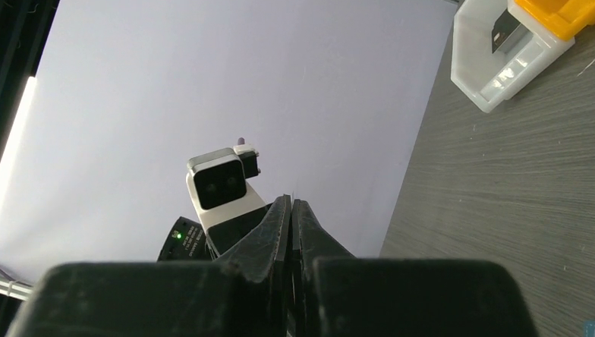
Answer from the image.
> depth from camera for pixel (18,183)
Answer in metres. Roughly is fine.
0.79 metres
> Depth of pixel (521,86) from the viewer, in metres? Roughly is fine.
0.39 metres
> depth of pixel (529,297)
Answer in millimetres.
305 millimetres
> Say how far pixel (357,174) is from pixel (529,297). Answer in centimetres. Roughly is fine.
52 centimetres
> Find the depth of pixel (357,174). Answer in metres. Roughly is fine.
0.81 metres
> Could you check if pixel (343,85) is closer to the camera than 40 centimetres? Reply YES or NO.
NO
